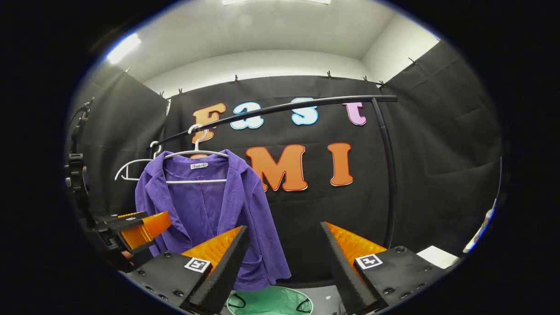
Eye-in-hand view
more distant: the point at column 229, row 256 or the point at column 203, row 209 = The point at column 203, row 209
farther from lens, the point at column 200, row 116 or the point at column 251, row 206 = The point at column 200, row 116
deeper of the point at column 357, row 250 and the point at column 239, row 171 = The point at column 239, row 171
